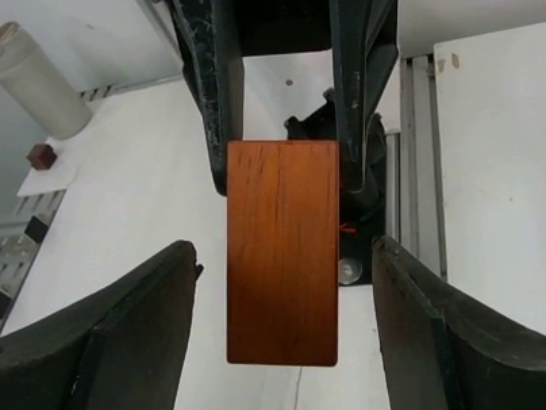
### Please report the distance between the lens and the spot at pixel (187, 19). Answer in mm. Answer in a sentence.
The spot at pixel (187, 19) sits about 155 mm away.

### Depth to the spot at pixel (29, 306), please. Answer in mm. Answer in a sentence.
I'd estimate 687 mm.

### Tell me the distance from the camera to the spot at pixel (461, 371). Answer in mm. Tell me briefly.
67 mm or so.

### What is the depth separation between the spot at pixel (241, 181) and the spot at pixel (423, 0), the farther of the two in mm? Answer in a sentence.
Depth difference is 541 mm.

